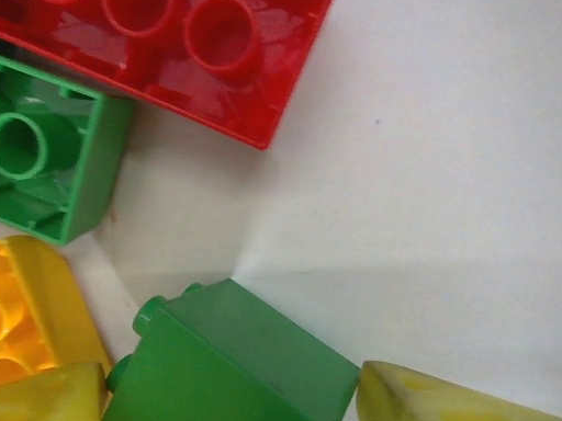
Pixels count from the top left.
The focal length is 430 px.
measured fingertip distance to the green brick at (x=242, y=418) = 1.7 cm
